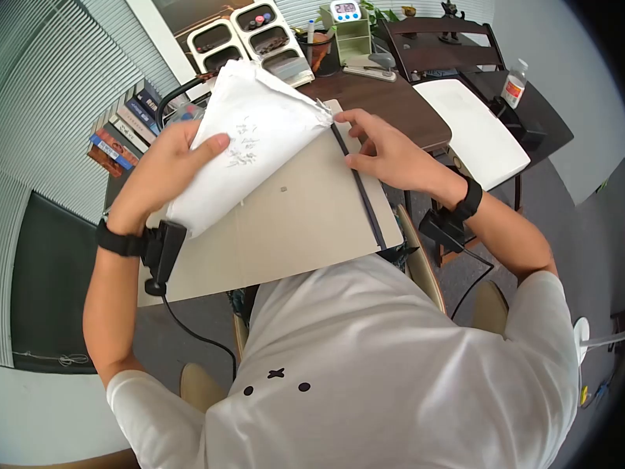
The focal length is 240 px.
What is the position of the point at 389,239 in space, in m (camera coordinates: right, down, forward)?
(0.108, 0.007, 0.324)

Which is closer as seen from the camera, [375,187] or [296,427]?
[296,427]

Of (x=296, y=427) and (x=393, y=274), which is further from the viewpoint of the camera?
(x=393, y=274)

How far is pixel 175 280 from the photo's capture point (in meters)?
0.363

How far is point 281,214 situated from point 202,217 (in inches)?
5.14

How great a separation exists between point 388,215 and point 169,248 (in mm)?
291

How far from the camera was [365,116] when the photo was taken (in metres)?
0.294

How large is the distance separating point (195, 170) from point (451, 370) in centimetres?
31.7

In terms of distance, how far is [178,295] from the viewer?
352 millimetres

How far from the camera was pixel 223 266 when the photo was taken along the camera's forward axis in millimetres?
357

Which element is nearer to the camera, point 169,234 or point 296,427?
point 296,427

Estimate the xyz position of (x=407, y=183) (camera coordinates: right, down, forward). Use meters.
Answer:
(0.114, -0.059, 0.265)

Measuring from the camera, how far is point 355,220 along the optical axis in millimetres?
361

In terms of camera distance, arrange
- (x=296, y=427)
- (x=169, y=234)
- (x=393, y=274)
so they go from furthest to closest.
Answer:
(x=393, y=274) → (x=169, y=234) → (x=296, y=427)

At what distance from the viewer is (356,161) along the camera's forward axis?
0.305 metres

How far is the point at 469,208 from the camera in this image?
258mm

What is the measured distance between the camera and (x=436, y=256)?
3.153ft

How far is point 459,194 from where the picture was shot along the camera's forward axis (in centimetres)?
24.4

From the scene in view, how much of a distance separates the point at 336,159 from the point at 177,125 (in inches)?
10.45

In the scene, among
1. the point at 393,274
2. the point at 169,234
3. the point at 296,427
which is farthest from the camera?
the point at 393,274

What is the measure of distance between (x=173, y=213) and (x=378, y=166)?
9.83 inches

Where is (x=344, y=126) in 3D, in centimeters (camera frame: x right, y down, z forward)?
(6.3, -19.5, 40.3)

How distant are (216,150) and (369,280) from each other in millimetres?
255
